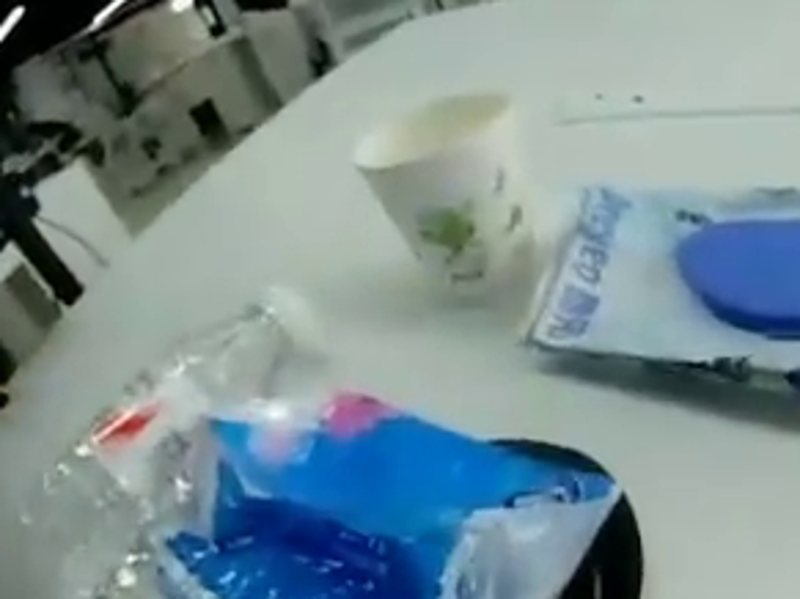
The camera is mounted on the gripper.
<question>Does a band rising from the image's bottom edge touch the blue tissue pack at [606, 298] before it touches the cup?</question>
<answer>yes</answer>
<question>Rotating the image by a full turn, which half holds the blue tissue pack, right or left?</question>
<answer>right</answer>
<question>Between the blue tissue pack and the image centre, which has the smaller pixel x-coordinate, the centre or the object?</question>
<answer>the centre</answer>
